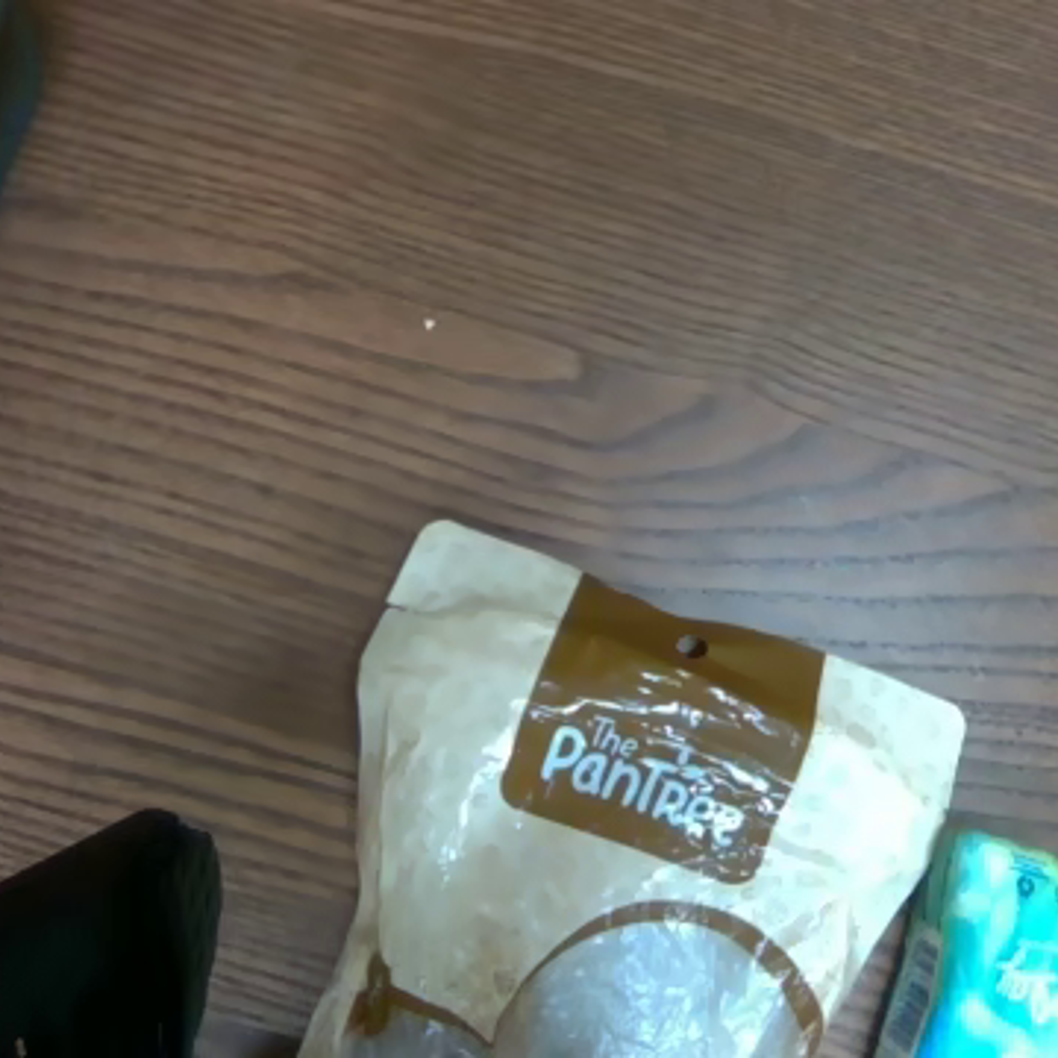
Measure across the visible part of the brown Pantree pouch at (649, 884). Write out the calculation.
Actual size ≈ 13.3 cm
Endpoints: (359, 783), (864, 960)
Size in pixels = √((864 - 359)² + (960 - 783)²) = 535 px
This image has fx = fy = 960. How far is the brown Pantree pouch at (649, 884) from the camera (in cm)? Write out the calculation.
Depth = focal length · actual size / size in pixels = 960 · 13.3 / 535 = 23.9 cm
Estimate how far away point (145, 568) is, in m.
0.251
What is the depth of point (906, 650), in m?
0.268
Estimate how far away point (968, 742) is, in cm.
26.6
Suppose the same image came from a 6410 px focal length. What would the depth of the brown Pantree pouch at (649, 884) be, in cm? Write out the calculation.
Depth = focal length · actual size / size in pixels = 6410 · 13.3 / 535 = 159.4 cm
